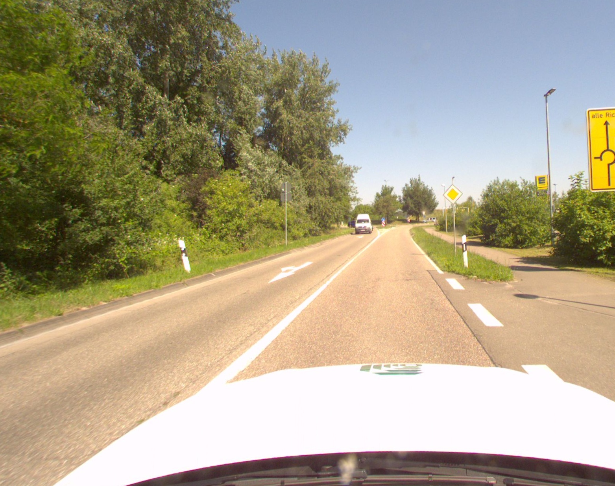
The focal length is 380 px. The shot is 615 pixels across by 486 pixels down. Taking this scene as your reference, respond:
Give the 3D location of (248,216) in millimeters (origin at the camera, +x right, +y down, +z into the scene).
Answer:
(-3075, -1504, 22367)

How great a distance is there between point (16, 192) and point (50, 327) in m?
5.20

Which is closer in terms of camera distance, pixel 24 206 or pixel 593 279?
pixel 593 279

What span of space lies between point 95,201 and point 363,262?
8.14 metres

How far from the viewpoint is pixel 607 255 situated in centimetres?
1076

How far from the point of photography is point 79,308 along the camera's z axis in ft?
24.8

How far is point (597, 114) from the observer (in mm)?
8634

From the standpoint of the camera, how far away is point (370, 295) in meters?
7.70

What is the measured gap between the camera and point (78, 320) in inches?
280

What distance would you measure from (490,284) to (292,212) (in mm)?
23874

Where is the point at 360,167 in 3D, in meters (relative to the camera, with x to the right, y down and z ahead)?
(6.52, -8.81, 44.61)

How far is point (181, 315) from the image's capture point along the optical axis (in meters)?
7.04

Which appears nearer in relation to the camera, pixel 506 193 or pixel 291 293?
pixel 291 293

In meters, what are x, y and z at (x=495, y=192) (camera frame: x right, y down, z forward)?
(11.70, -3.07, 21.72)

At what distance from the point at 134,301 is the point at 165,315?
1.54 metres

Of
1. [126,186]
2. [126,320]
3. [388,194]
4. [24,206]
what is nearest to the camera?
[126,320]

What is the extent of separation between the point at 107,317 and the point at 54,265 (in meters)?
5.56

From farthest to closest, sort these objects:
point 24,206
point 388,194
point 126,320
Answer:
1. point 388,194
2. point 24,206
3. point 126,320

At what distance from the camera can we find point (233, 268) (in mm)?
12848

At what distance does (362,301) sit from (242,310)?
2129 millimetres

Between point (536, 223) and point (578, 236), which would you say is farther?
point (536, 223)

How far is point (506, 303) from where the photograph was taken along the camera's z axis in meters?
6.28

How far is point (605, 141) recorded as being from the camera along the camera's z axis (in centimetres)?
860
